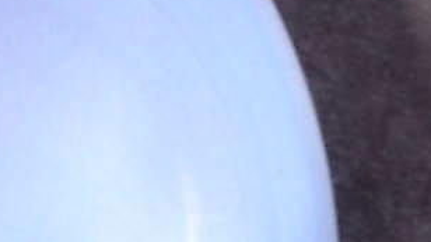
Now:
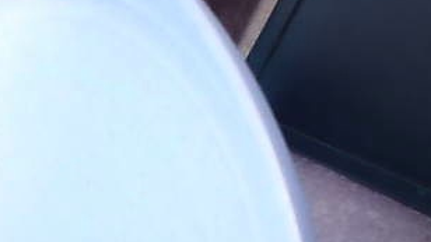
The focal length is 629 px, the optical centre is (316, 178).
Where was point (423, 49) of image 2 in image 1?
out of view
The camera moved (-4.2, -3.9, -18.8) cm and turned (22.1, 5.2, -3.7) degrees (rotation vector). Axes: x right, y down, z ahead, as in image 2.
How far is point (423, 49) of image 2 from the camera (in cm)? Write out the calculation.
In image 1: out of view, so can't triangulate
Depth ≈ 34.4 cm
